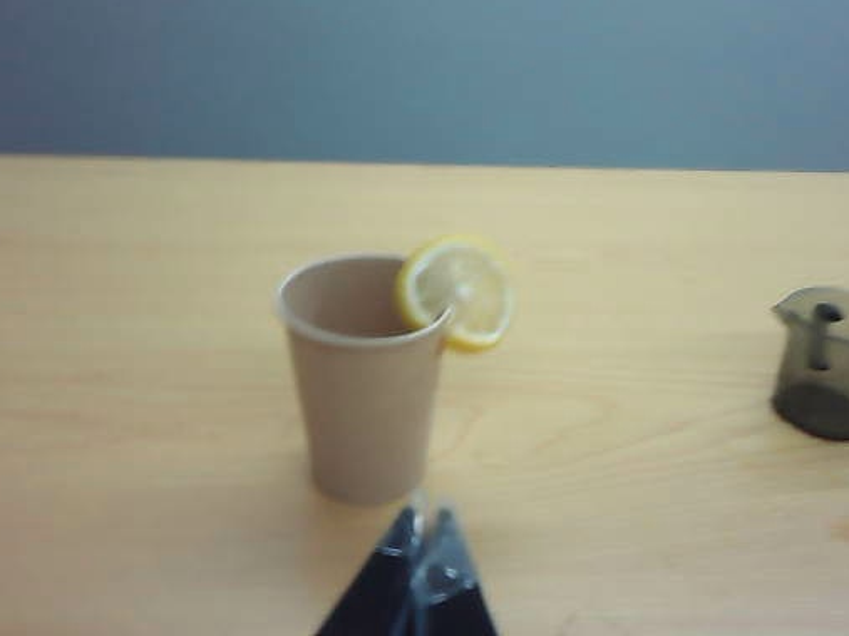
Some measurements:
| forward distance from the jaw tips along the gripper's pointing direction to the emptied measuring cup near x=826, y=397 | 23.7 cm |
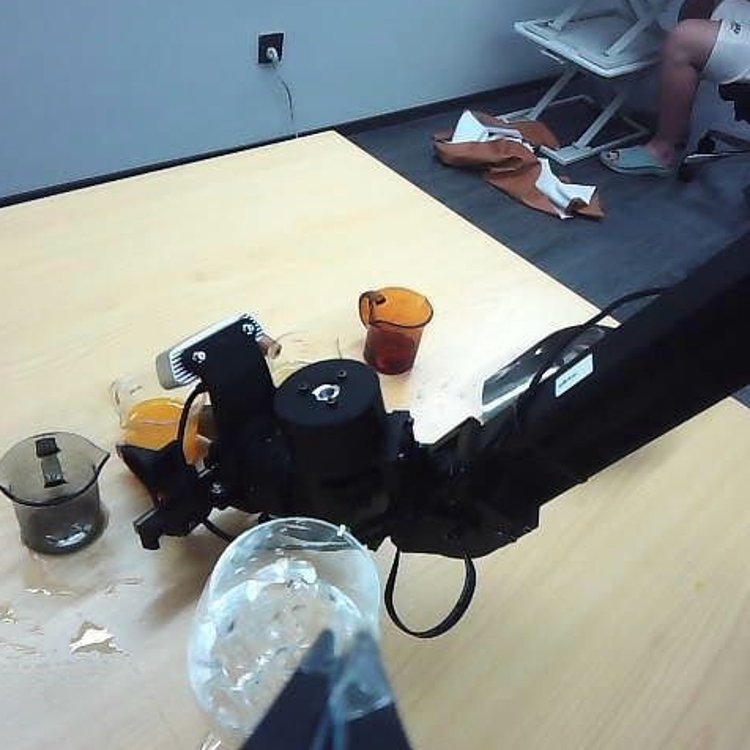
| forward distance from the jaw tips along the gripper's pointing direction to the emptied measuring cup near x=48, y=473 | 32.0 cm |
